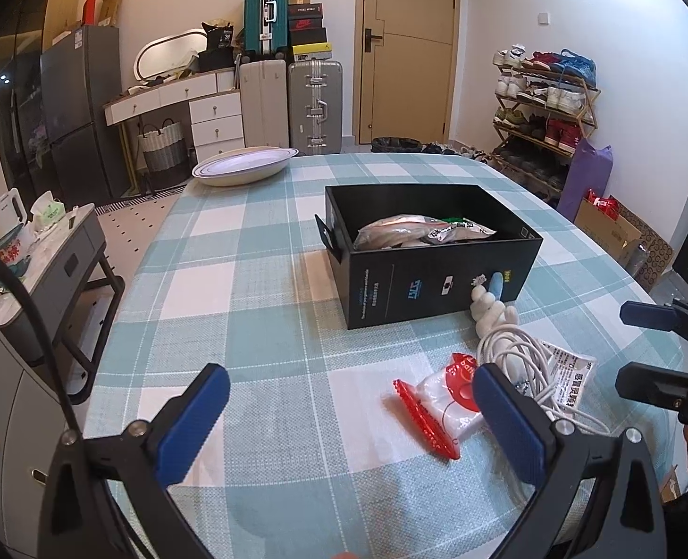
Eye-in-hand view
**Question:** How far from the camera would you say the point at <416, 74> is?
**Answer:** Somewhere near 198.5 centimeters.

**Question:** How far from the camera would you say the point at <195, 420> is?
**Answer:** Somewhere near 7.9 centimeters.

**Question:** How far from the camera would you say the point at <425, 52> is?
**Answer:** Somewhere near 184.1 centimeters.

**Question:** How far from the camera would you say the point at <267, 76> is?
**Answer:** Somewhere near 142.9 centimeters.

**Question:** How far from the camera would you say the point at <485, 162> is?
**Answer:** Somewhere near 178.4 centimeters.

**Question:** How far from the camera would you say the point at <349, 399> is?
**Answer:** Somewhere near 18.4 centimeters.

